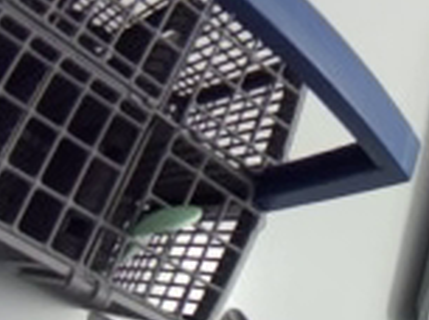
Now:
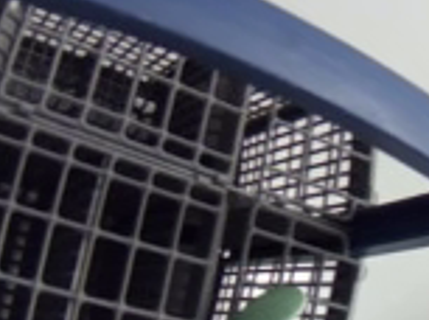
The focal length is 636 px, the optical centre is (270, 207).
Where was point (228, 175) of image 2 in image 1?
[157, 100]
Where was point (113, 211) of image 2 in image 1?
[50, 100]
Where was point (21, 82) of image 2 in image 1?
out of view
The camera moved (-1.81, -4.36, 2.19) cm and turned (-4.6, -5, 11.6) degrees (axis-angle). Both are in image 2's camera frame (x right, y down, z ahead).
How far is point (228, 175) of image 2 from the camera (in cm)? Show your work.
Same point in image 1: (157, 100)
Lens distortion: small
Corrected for the turn = (157, 100) rotated by (4.6, 5, -11.6) degrees = (188, 68)
Shift in y = 68 - 175 = -107 px
Pixels from centre = 68 - 207 = -139 px
Depth = (focal length * move down - pixels from centre * move ahead) / shift = (636 * (-4.36) - (-139) * 2.19) / (-107) = (-2772.96 - (-304.41)) / (-107) = -2468.55 / (-107) = 23.1 cm
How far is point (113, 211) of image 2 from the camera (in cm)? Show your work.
Same point in image 1: (50, 100)
Lens distortion: too large to triangulate
Depth by eye ≈ 21.4 cm
